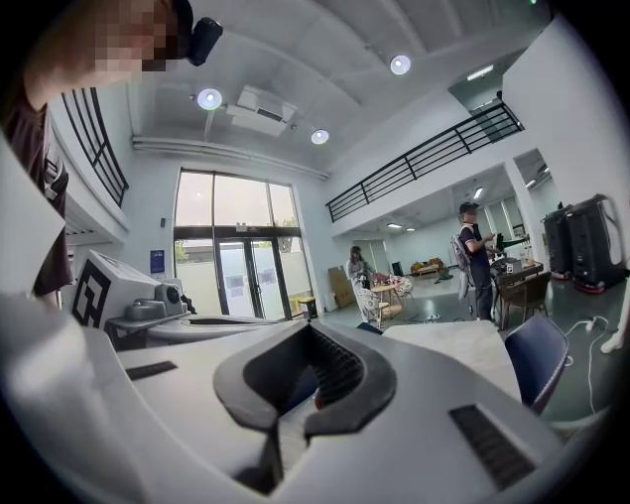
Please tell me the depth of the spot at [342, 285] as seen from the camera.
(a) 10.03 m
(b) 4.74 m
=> (b) 4.74 m
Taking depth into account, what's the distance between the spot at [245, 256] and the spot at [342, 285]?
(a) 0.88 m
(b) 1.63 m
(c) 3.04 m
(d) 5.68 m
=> (c) 3.04 m
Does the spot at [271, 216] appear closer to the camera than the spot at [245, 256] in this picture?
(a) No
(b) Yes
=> (a) No
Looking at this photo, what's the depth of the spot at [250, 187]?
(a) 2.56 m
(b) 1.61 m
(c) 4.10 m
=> (c) 4.10 m
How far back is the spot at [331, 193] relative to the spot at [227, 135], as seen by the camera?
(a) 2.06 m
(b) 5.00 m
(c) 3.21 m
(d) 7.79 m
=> (a) 2.06 m
